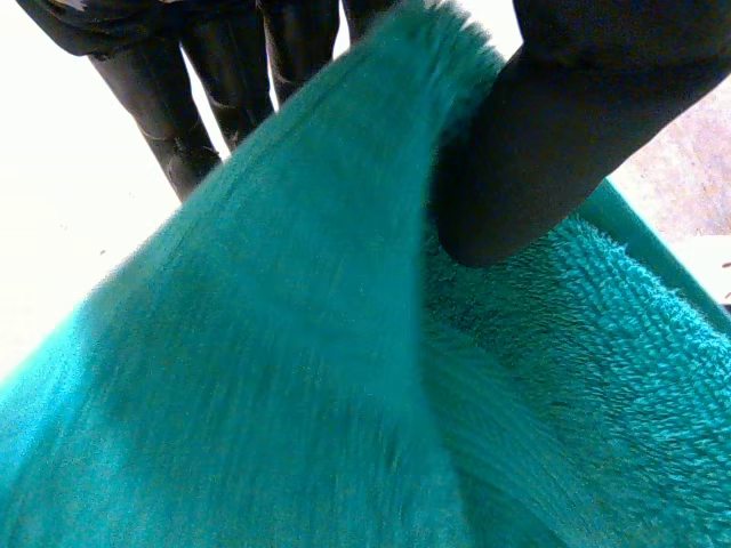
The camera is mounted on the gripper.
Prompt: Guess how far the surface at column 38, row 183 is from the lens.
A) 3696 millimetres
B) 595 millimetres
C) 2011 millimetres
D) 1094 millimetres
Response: B

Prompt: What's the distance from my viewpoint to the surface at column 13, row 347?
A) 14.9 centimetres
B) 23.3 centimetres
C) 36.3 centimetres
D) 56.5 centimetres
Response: D

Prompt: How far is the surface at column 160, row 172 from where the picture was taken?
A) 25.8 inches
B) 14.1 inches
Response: A

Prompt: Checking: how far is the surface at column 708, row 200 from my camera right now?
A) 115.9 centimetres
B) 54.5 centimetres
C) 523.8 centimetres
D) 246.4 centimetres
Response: A

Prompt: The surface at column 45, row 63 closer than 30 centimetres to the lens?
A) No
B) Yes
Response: A

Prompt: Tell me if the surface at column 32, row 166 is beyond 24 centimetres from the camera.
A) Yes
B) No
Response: A

